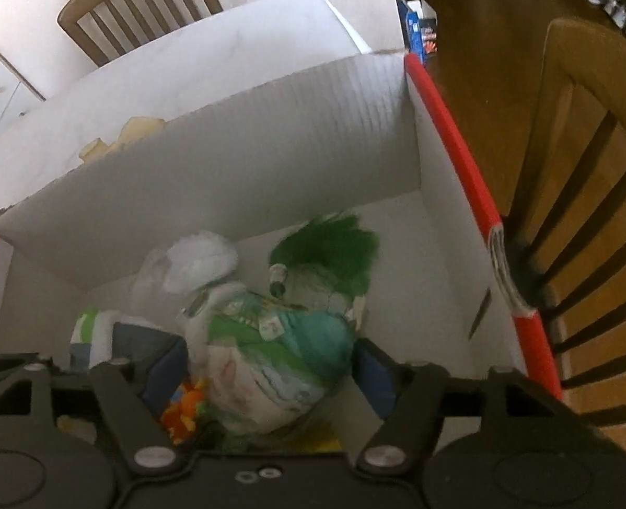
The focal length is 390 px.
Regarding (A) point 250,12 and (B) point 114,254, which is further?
(A) point 250,12

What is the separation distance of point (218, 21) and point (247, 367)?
17.92 inches

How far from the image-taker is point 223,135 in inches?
7.14

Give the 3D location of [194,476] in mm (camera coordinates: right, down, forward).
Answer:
(-17, 34, 51)

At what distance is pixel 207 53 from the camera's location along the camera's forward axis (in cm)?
39.0

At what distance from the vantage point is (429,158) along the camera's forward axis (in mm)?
179

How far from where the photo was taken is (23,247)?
21.6cm

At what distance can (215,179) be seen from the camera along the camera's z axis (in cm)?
20.7

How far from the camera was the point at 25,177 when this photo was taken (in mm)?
409

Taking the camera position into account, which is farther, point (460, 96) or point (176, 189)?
point (460, 96)

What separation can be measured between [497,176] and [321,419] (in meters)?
1.087

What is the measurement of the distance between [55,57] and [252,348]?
1.393m

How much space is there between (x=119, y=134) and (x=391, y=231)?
0.284 m

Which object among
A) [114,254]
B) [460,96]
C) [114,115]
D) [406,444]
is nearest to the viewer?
[406,444]

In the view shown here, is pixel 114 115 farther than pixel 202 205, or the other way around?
pixel 114 115

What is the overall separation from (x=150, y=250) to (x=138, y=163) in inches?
3.24

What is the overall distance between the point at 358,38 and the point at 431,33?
1.122m

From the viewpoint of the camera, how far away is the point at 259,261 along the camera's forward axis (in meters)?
0.249

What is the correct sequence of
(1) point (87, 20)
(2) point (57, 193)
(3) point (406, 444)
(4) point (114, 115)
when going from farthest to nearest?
1. (1) point (87, 20)
2. (4) point (114, 115)
3. (2) point (57, 193)
4. (3) point (406, 444)

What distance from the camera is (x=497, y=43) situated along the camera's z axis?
4.295ft

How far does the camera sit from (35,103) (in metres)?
1.064

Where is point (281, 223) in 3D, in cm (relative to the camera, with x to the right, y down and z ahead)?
(-2.0, -2.0, 25.0)

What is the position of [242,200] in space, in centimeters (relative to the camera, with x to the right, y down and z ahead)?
(-4.1, -3.2, 22.6)
